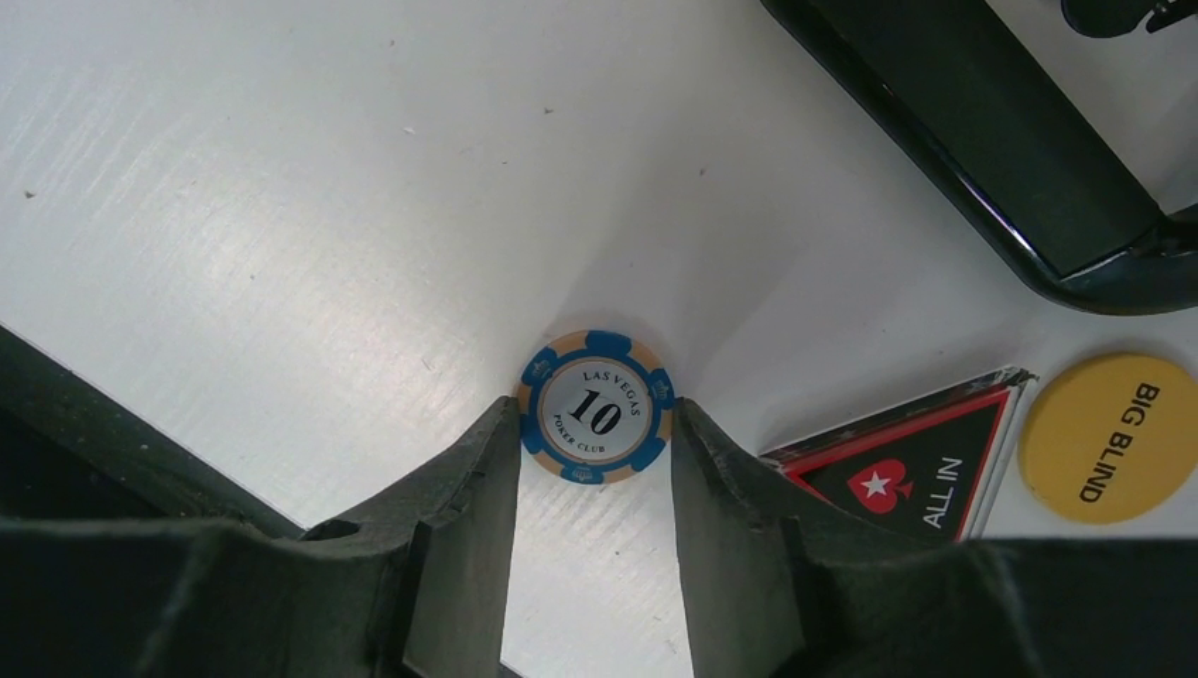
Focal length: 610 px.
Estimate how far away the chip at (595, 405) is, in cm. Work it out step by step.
True size ≈ 3.9 cm
Edge pixels: (595, 331), (595, 483)
Size in the image = 483 − 331 = 152 px
Distance = focal length × true size ÷ size in the image = 610 × 3.9 ÷ 152 = 15.7 cm
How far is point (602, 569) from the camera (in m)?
0.166
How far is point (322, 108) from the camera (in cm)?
13.4
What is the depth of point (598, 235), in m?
0.143
